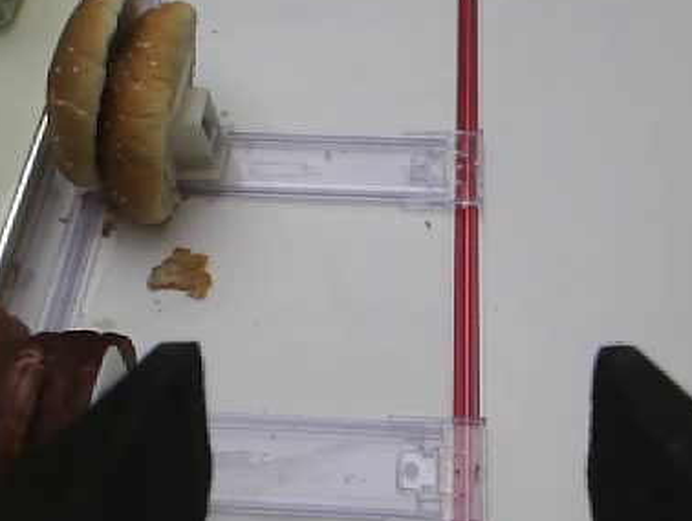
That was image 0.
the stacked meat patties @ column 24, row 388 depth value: 29.5cm
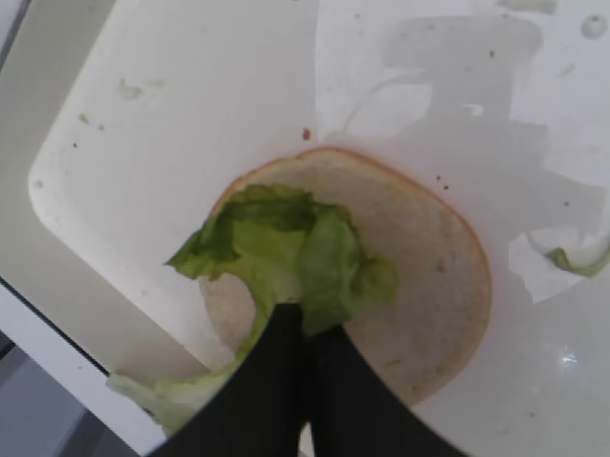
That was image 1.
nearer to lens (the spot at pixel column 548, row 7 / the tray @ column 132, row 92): the spot at pixel column 548, row 7
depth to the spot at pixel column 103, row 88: 17.0cm
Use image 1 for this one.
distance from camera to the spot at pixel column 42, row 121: 17.8cm
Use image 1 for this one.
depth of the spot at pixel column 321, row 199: 14.9cm
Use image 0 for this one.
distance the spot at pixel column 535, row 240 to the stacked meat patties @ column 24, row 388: 20.4cm
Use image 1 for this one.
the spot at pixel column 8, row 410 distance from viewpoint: 39.1cm
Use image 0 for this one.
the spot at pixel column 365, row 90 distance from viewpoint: 42.1cm
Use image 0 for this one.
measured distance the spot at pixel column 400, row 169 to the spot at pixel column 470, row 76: 6.5cm
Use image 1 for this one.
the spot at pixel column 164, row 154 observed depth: 17.2cm
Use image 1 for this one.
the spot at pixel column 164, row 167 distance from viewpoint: 17.3cm
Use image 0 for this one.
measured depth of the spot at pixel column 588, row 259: 37.1cm
